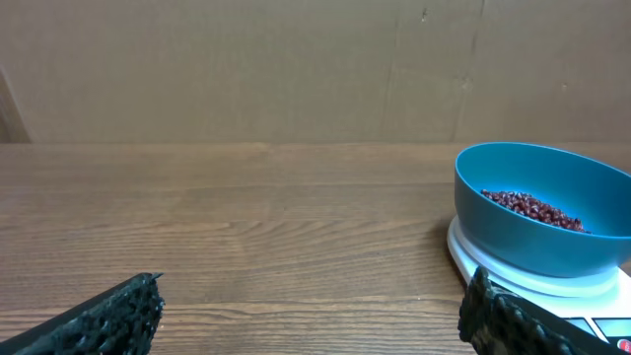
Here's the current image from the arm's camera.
- Is 500 mm more than the distance from the fingertips to the bowl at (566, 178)?
1) No 2) Yes
- 2
- Can you see if the scale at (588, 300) is left of the fingertips?
1) Yes 2) No
- 2
- Which direction along the image's vertical axis must the gripper shift to point at the scale?
1) down 2) up
- 1
- Along the viewing direction, how far away is the scale?
1) 128 mm 2) 579 mm 3) 273 mm
- 3
